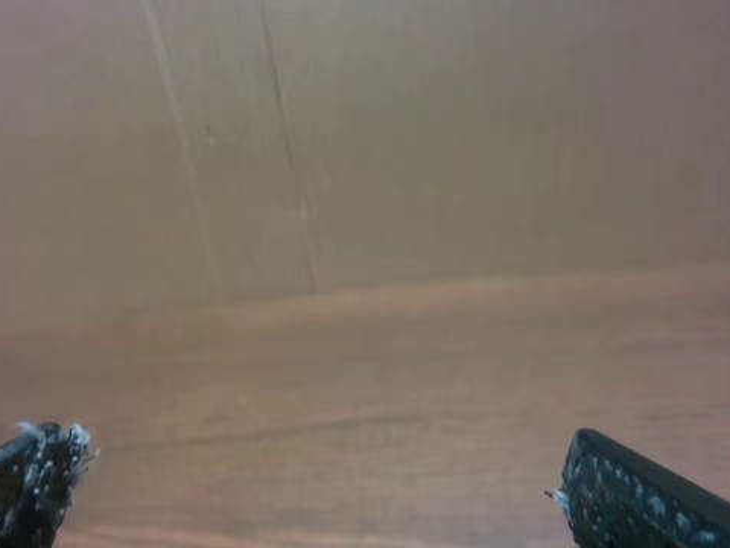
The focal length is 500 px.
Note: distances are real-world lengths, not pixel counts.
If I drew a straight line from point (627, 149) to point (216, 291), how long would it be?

approx. 542 millimetres

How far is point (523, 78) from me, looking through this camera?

approx. 543 millimetres

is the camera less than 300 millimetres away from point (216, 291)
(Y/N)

N

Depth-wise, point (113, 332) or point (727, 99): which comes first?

point (727, 99)

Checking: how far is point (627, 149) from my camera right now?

approx. 561 millimetres

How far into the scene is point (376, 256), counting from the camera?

approx. 645 millimetres

